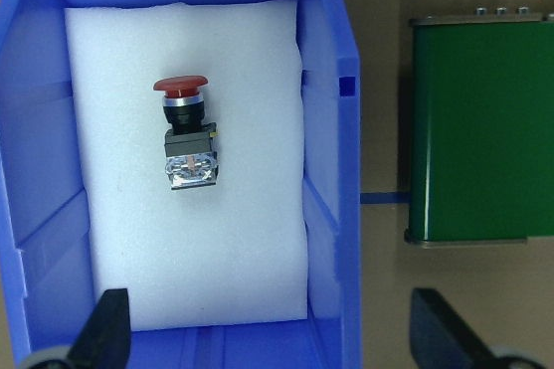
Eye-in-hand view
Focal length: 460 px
sideways + vertical offset from gripper axis to the red button @ (183, 86)
[A] right 2.0 in, down 2.8 in
[B] left 2.0 in, up 2.8 in
[C] right 2.0 in, up 2.8 in
[D] left 2.0 in, down 2.8 in
-> B
How far to go forward till I'm level with the red button @ (183, 86)?
[A] 32.9 in
[B] 10.9 in
[C] 6.2 in
[D] 18.9 in
-> C
